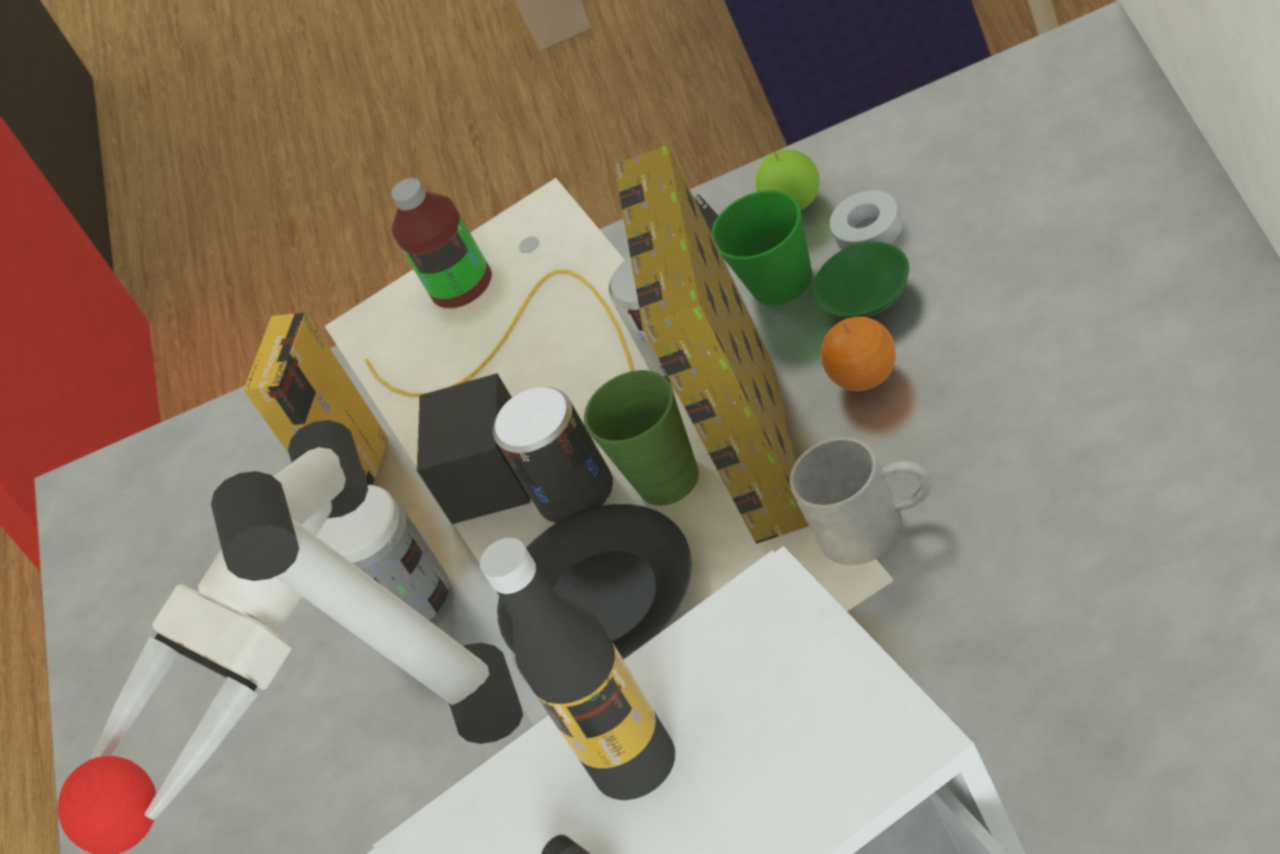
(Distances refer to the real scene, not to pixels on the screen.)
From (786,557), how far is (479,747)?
46.7cm

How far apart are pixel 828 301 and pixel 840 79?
1275mm

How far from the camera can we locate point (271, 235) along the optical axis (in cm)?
413.0

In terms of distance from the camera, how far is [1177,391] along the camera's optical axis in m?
2.169

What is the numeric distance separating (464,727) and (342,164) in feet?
7.500

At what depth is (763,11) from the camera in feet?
11.416

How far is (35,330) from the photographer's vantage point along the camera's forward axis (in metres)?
3.520

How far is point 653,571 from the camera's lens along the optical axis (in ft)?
7.351

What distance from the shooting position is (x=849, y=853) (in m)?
1.665

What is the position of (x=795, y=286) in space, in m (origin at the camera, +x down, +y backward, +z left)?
(-0.129, -2.391, -0.143)

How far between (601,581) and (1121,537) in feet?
1.485

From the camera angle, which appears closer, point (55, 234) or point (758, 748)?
point (758, 748)

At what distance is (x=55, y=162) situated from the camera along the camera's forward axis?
414.5 centimetres

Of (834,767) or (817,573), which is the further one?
(817,573)

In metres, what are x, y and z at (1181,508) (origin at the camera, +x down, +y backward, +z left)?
(0.065, -2.089, -0.434)

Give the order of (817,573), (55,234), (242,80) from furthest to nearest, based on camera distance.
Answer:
(242,80) → (55,234) → (817,573)

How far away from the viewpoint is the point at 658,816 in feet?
5.647
